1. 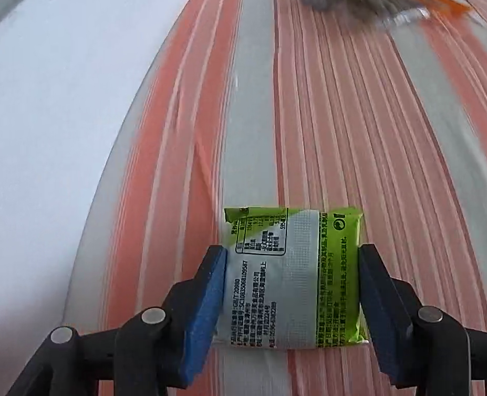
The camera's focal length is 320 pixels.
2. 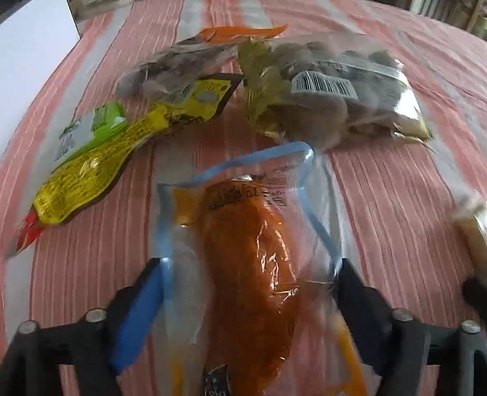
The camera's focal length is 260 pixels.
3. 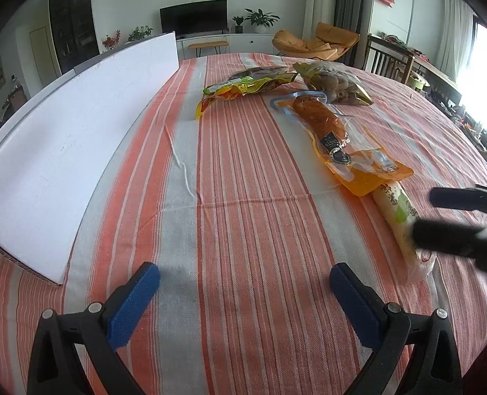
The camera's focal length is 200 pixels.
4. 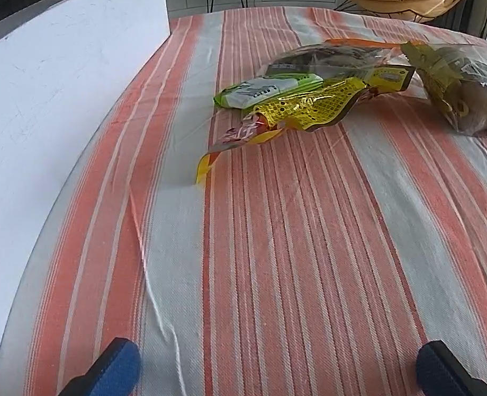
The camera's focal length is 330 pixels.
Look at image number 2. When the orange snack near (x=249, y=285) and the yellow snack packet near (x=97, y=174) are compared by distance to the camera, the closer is the orange snack.
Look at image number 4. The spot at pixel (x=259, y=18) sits 0.392 m from the camera.
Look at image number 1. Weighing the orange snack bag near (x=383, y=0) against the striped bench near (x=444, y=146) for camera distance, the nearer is the striped bench.
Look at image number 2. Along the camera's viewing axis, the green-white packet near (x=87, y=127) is 0.135 m out.
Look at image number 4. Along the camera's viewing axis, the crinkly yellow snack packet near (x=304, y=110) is 0.169 m out.
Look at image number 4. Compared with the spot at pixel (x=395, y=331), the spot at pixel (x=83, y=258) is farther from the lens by 0.039 m.
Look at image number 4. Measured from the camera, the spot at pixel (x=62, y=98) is 0.180 m away.
